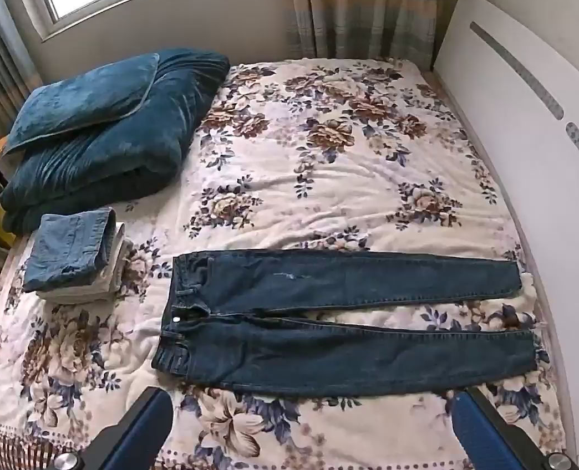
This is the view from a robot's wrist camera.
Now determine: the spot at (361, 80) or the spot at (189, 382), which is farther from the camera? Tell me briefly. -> The spot at (361, 80) is the farther one.
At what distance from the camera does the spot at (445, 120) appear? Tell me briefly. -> Roughly 43.5 inches.
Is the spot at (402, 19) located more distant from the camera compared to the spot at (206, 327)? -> Yes
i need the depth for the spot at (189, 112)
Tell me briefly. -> That's 43.5 inches.
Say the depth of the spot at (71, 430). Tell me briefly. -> About 23.1 inches.
